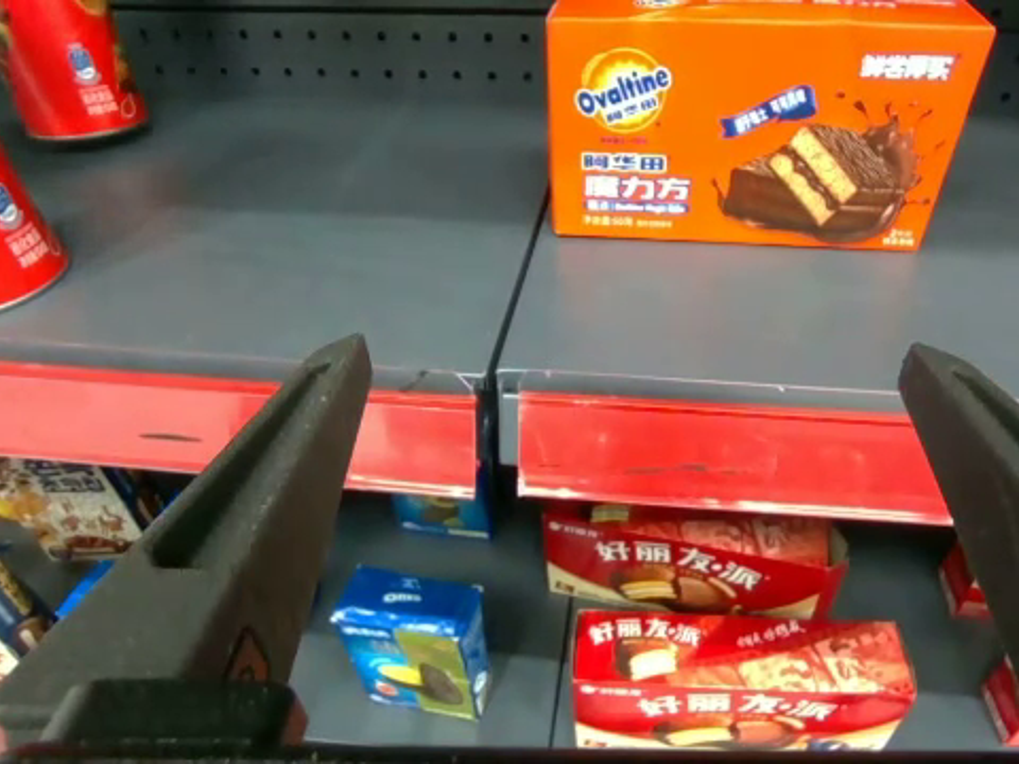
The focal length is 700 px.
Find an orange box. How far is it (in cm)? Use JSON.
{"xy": [767, 128], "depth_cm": 28.4}
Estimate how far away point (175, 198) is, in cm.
37.0
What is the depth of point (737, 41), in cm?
26.3
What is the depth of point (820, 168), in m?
0.29
